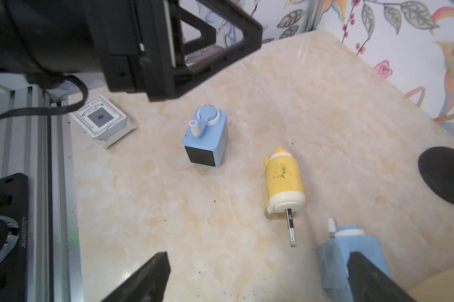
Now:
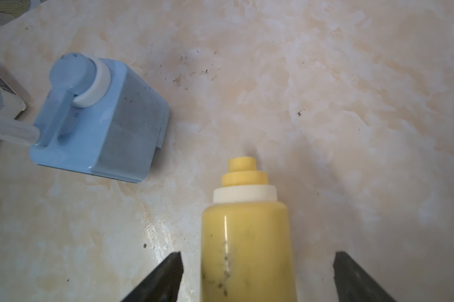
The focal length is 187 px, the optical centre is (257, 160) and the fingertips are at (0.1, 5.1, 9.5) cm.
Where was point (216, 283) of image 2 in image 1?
[280, 175]
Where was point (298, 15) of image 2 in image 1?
[289, 102]
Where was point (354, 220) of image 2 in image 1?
[320, 190]
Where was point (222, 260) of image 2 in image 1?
[281, 169]
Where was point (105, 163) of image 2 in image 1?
[217, 148]
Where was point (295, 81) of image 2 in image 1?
[289, 130]
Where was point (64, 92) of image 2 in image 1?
[207, 118]
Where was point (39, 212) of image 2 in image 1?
[144, 184]
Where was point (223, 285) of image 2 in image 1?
[283, 175]
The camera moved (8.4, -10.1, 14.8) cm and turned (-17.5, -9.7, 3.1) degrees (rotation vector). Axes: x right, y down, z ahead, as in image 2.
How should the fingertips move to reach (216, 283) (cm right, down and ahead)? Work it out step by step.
Match in image 1: (280, 175)
Lens distortion: small
With the camera's turn undone = (280, 175) rotated by (17.5, 9.7, -3.1) degrees = (314, 114)
Disparity in y = 114 − 283 = -169 px
Pixels from centre = 114 − 160 = -46 px
Depth = (focal length × move down − pixels from centre × move ahead) ÷ disparity = (187 × (-10.1) − (-46) × 14.8) ÷ (-169) = (-1888.7 − (-680.8)) ÷ (-169) = -1207.9 ÷ (-169) = 7.1 cm
Right of the camera ≈ -1.5 cm
Down from the camera ≈ 4.4 cm
From the fingertips = (right, down, depth) − fingertips = (-1.5, 4.4, 7.1) − (0.1, 5.1, 9.5) = (-1.6, -0.7, -2.4) cm
Would closing now pinch that exact spot? maybe
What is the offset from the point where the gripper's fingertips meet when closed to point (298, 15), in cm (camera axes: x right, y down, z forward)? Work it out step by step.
Match in image 1: (289, 102)
Lens distortion: small
With the camera's turn undone = (289, 102) rotated by (17.5, 9.7, -3.1) degrees = (326, 22)
Disparity in x = 326 − 298 = 28 px
Pixels from centre = 326 − 257 = 69 px
Depth = (focal length × move right − pixels from centre × move ahead) ÷ disparity = (187 × 8.4 − 69 × 14.8) ÷ 28 = (1570.8 − 1021.2) ÷ 28 = 549.6 ÷ 28 = 19.6 cm
Right of the camera ≈ 4.3 cm
Down from the camera ≈ -14.1 cm
From the fingertips = (right, down, depth) − fingertips = (4.3, -14.1, 19.6) − (0.1, 5.1, 9.5) = (4.2, -19.2, 10.1) cm
Would closing now pinch that exact spot? no
